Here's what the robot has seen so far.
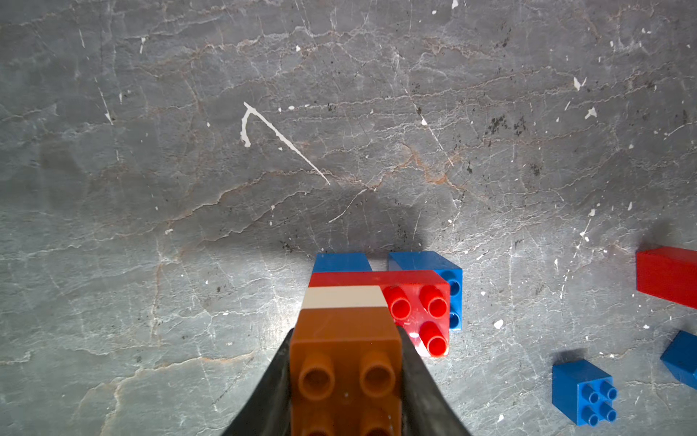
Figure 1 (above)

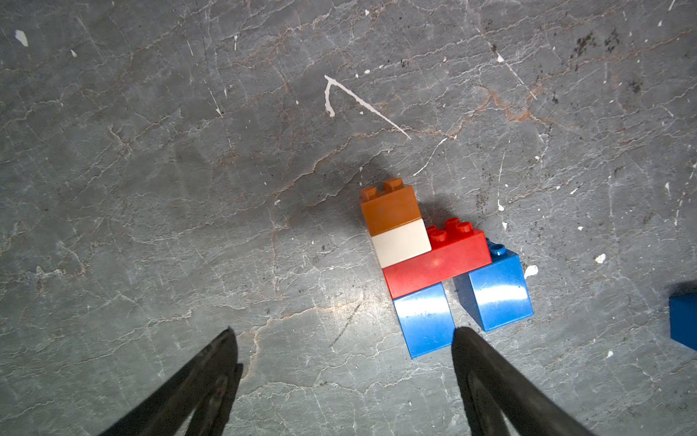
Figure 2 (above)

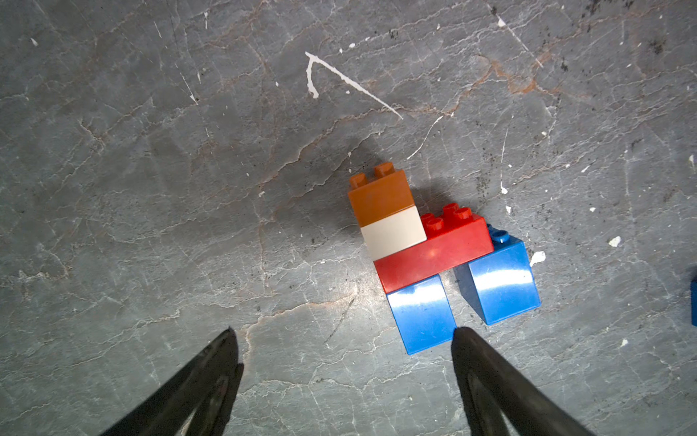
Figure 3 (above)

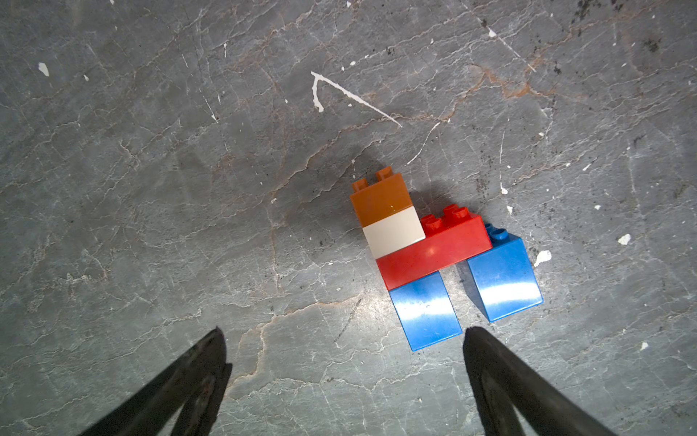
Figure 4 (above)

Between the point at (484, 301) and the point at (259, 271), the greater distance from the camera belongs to the point at (259, 271).
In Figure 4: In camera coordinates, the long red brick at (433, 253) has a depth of one hundred thirty-eight millimetres.
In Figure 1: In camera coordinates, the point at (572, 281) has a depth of one hundred ninety-one millimetres.
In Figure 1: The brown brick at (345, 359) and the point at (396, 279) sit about fifty-two millimetres from each other.
